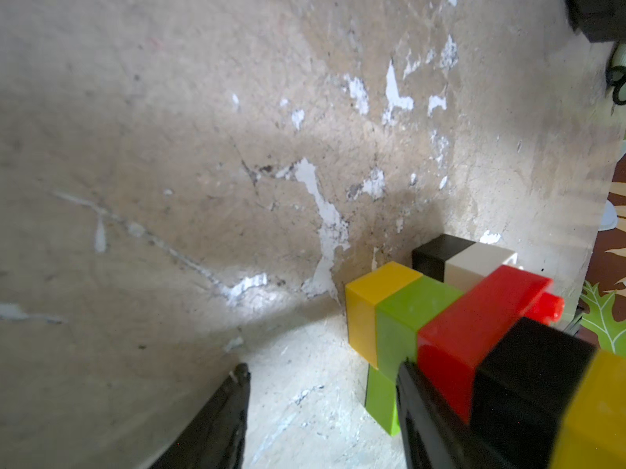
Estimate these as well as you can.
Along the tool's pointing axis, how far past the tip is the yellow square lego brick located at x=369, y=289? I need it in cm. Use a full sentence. In the gripper's forward direction, the gap from the tips to the yellow square lego brick located at x=369, y=289 measures 2.8 cm.
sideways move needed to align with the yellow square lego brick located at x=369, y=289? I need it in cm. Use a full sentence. The off-center distance of the yellow square lego brick located at x=369, y=289 from the gripper centerline is 1.7 cm to the right.
